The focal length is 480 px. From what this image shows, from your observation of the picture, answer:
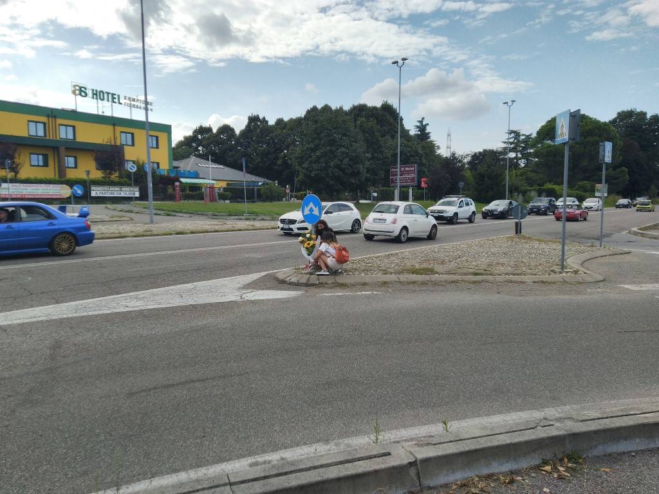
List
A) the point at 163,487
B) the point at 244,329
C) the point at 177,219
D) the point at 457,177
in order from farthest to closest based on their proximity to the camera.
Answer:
the point at 457,177 → the point at 177,219 → the point at 244,329 → the point at 163,487

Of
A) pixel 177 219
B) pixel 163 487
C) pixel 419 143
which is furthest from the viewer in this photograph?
pixel 419 143

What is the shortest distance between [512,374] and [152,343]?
389cm

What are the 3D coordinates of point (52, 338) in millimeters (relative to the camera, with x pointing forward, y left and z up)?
(5680, 3263, -1080)

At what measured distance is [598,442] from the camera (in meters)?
3.34

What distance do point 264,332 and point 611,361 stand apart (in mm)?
3879

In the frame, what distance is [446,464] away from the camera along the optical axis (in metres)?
3.00

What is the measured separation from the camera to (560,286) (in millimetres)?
9672

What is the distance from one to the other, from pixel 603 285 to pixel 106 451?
972 cm

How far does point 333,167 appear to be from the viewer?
52.3m

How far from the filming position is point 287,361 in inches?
194

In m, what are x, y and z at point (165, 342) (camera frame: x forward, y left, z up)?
(5.56, 1.89, -1.10)

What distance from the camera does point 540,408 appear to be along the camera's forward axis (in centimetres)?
394

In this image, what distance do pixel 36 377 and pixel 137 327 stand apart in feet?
5.82

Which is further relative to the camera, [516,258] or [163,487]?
[516,258]

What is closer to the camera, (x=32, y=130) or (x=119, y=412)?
(x=119, y=412)

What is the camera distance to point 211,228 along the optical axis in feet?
71.5

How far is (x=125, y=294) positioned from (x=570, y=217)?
34.4 metres

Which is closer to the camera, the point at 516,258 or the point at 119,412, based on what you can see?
the point at 119,412

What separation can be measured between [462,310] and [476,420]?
146 inches

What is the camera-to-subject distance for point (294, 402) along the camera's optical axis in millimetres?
3973

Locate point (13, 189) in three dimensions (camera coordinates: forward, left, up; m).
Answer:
(37.69, 24.72, 4.50)

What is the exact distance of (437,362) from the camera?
4.95 m
